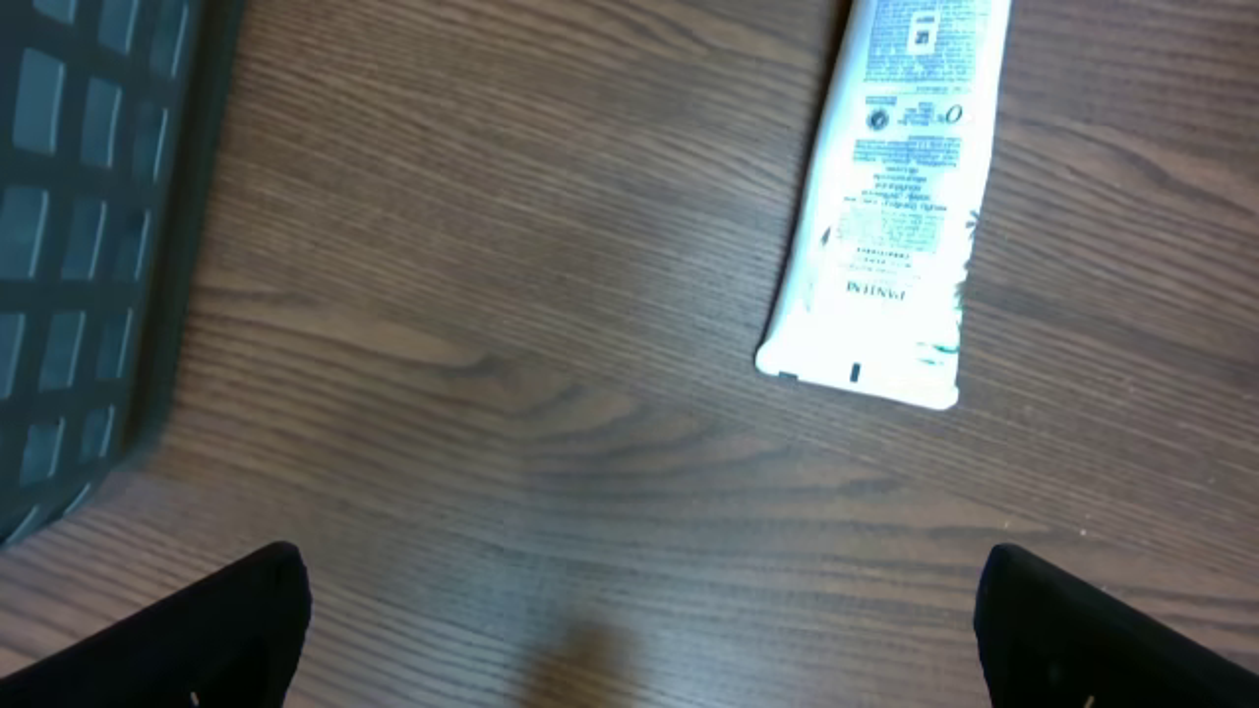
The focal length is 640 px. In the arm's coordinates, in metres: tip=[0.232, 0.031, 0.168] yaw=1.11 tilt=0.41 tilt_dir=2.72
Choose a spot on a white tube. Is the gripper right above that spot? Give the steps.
White tube: at (862, 337)
Where the gripper would land: (637, 415)
Gap right in the picture ≈ 0.084 m
Gap up in the picture ≈ 0.034 m
Picture right, in the arm's axes = (cos(yaw), sin(yaw)) = (cos(1.11), sin(1.11)) = (0.445, 0.896)
Picture up, in the arm's axes = (-sin(yaw), cos(yaw)) = (-0.896, 0.445)
Move = gap right × picture right + gap up × picture up = 0.084 × (0.445, 0.896) + 0.034 × (-0.896, 0.445) = (0.007, 0.090) m
Target = tip + move = (0.232, 0.031) + (0.007, 0.090) = (0.239, 0.121) m
Length of the move = √(0.007² + 0.090²) = 0.090 m
Lined up (within 0.02 m)? 0.090 ≥ 0.02, so no
